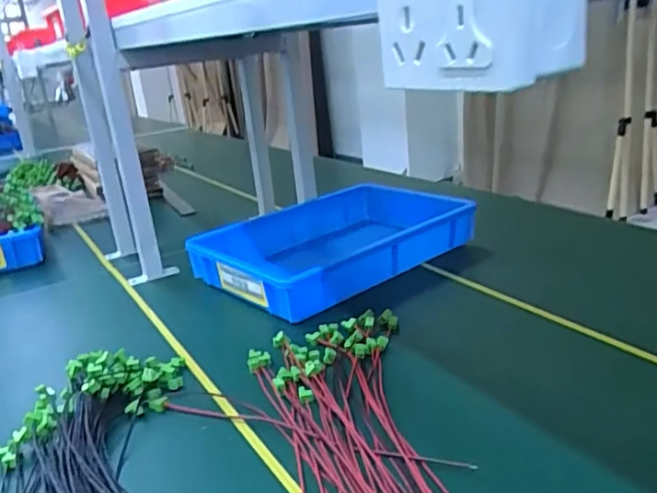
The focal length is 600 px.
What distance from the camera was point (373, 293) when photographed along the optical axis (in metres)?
0.899

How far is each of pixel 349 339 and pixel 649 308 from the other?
71.2 cm

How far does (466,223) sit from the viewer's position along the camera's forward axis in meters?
1.020

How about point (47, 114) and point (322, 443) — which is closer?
point (322, 443)

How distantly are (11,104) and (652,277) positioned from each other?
89.61 inches

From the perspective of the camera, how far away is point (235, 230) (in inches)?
37.93

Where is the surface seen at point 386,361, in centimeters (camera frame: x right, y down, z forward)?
(7.1, 14.2, 73.0)

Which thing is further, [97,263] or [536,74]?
[97,263]

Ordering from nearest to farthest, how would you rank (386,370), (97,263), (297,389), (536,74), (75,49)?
1. (536,74)
2. (297,389)
3. (386,370)
4. (75,49)
5. (97,263)

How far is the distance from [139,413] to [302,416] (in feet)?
0.586

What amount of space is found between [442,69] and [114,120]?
67.6 cm

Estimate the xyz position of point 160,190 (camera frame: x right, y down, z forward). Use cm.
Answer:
(-41.9, -13.9, 148.5)

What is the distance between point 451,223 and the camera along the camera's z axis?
3.259 ft

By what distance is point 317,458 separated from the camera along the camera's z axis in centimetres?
55.6

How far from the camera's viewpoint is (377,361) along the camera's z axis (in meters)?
0.699

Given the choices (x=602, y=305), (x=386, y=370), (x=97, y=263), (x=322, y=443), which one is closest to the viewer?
(x=322, y=443)

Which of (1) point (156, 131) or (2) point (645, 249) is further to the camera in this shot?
(1) point (156, 131)

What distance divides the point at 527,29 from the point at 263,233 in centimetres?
84.5

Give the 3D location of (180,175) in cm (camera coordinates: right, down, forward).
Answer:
(-40.0, -19.3, 161.0)

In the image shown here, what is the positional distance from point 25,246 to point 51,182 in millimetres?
538

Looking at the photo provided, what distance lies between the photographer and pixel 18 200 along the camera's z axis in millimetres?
1075

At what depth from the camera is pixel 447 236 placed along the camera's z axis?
99.7cm

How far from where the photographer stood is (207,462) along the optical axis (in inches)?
22.75
